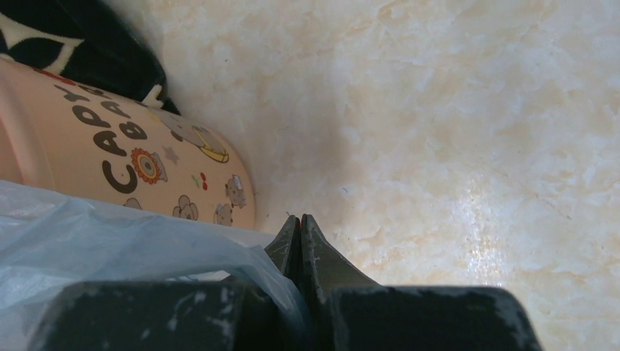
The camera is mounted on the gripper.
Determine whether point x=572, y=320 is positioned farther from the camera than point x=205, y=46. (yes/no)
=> No
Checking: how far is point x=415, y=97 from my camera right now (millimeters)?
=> 307 millimeters
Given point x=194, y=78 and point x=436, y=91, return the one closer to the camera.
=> Point x=436, y=91
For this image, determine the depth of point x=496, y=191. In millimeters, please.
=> 287 millimeters
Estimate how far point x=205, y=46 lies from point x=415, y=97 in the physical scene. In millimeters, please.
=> 249 millimeters
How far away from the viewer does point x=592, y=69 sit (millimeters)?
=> 266 millimeters
